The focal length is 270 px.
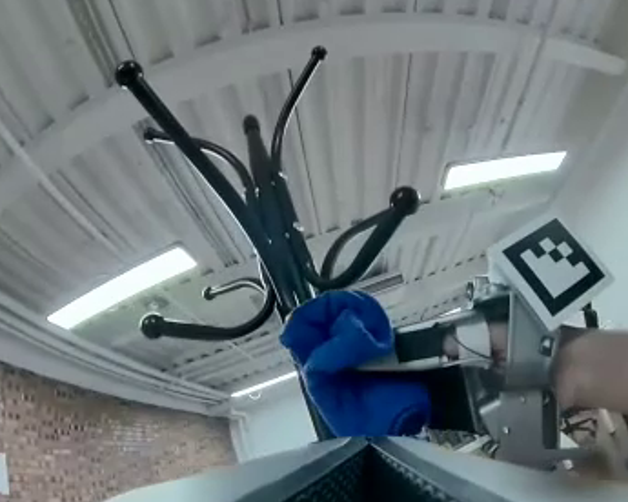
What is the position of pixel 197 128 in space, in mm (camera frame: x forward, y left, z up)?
(1619, 709, 750)

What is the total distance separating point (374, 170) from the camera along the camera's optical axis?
7.398 feet

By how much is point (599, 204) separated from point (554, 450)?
3.426 metres

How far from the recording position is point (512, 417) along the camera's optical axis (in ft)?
0.398

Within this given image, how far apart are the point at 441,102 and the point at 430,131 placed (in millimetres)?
257

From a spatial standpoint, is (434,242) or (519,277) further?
(434,242)

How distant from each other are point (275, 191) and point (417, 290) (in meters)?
4.207

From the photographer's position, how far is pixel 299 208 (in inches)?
93.21

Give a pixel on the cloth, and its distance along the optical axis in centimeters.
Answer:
(352,361), 16.0 centimeters

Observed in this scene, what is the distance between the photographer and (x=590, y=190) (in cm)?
205.1

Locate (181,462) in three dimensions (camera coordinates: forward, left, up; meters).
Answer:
(3.006, 1.981, -2.813)

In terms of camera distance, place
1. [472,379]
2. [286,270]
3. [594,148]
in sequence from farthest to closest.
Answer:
[594,148] > [286,270] > [472,379]

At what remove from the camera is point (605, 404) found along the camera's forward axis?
10.4 centimetres

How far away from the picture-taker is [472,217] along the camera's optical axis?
2640 millimetres

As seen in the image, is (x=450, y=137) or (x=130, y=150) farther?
(x=450, y=137)

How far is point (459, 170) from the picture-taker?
162.6 cm

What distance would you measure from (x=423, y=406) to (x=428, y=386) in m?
0.021

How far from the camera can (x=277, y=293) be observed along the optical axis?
0.761 feet
